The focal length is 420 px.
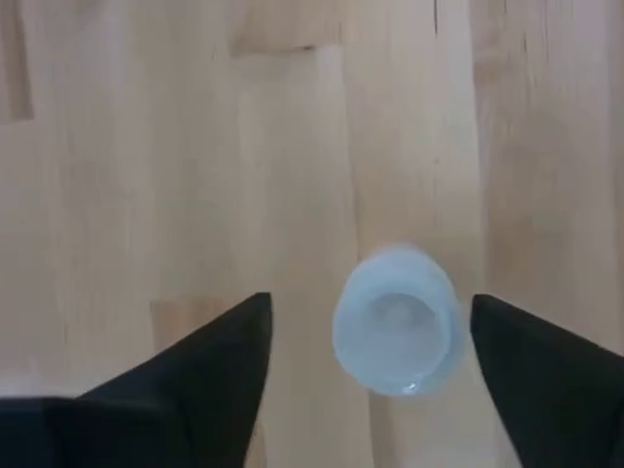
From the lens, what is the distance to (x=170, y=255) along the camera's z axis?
0.550 feet

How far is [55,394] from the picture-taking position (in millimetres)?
182

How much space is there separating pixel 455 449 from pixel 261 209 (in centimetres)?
11.3

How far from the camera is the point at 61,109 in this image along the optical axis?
17.4 centimetres

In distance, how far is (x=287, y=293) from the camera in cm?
15.9

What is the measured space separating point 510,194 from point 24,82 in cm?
19.4

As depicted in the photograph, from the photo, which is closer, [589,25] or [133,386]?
[133,386]

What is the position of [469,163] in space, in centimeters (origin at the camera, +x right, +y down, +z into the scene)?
(5.5, -2.5, 14.3)

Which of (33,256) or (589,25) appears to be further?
(33,256)

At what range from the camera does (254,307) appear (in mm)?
97

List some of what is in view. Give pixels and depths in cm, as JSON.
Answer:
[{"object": "small white bottle", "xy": [395, 323], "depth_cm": 8.8}]

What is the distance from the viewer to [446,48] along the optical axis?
143mm

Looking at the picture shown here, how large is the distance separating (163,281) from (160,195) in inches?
1.32

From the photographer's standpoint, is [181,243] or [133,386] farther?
[181,243]

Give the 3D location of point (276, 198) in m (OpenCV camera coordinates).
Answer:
(-0.013, -0.013, 0.158)

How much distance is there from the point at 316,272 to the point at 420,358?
0.071 m

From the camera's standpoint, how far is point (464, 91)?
142 mm

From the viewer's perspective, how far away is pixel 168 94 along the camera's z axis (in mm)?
164
